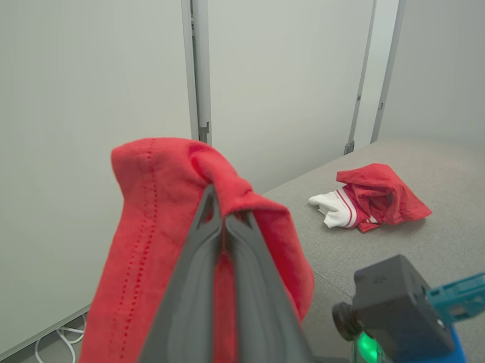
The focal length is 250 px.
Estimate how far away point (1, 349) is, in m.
0.54
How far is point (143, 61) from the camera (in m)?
0.58
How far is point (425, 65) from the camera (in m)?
1.07
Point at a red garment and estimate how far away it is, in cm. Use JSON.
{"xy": [384, 198], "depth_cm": 47.2}
